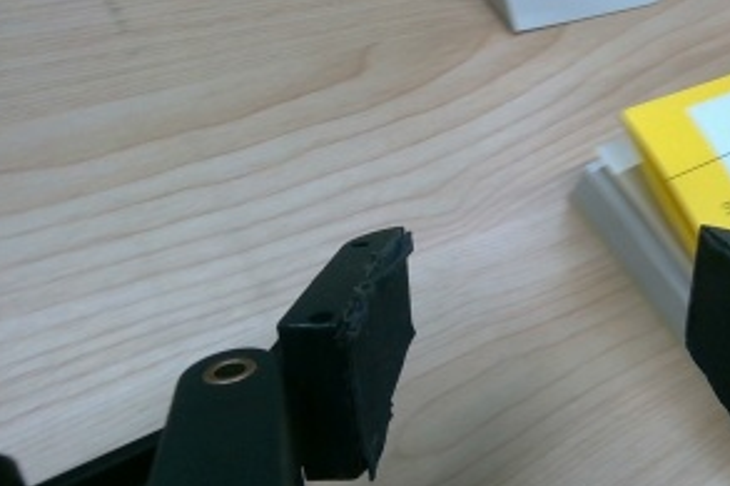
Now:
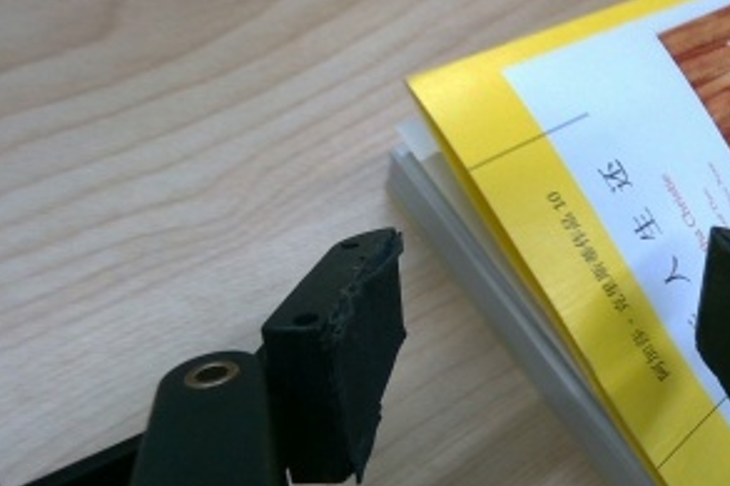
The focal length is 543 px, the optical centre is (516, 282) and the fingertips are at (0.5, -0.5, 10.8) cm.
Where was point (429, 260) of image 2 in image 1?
[604, 256]
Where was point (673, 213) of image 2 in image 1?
out of view
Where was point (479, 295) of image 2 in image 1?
[649, 284]
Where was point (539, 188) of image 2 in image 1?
[716, 197]
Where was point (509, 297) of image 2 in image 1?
[682, 284]
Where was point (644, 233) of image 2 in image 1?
out of view
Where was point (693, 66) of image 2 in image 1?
out of view
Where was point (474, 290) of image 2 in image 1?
[645, 280]
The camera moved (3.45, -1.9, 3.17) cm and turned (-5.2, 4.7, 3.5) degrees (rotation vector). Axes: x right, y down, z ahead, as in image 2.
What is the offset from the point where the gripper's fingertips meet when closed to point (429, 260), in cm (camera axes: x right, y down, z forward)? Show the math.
Match in image 1: (604, 256)
Lens distortion: small
Corrected for the turn = (604, 256) rotated by (5.2, -4.7, -3.5) degrees = (556, 203)
Parallax in x = 556 - 429 = 127 px
Pixels from centre = 556 - 516 = 40 px
Depth = (focal length · move right - pixels from centre · move ahead) / parallax = (543 · 3.45 - 40 · 3.17) / 127 = (1873.35 - 126.8) / 127 = 1746.55 / 127 = 13.8 cm
Right of the camera = (x - centre x) · depth / focal length = (429 - 516) · 13.8 / 543 = -2.2 cm
Down from the camera = (y - centre y) · depth / focal length = (260 - 282) · 13.8 / 543 = -0.6 cm
Offset = (right, down, depth) - fingertips = (-2.2, -0.6, 13.8) - (0.5, -0.5, 10.8) = (-2.7, -0.1, 3.0) cm
Between the fingers? no
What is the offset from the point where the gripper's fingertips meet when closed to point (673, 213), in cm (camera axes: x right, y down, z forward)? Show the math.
Match in image 1: out of view, so can't triangulate
Depth by eye ≈ 12.5 cm
Right of the camera = (x - centre x) · depth / focal length = (673 - 516) · 12.5 / 543 = 3.6 cm
Down from the camera = (y - centre y) · depth / focal length = (213 - 282) · 12.5 / 543 = -1.6 cm
Offset = (right, down, depth) - fingertips = (3.6, -1.6, 12.5) - (0.5, -0.5, 10.8) = (3.1, -1.1, 1.7) cm
Between the fingers? no
